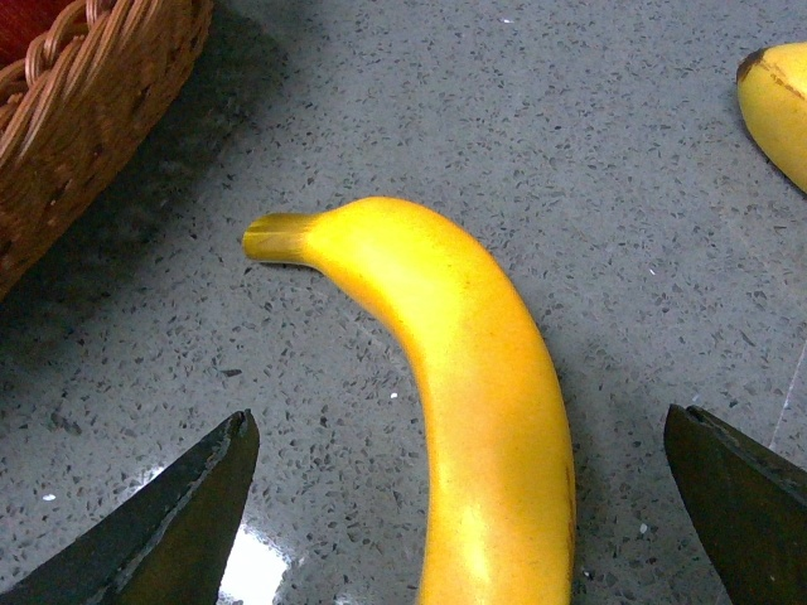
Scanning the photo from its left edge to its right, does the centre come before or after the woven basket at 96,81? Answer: after
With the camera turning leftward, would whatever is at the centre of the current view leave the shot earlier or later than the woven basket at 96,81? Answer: earlier
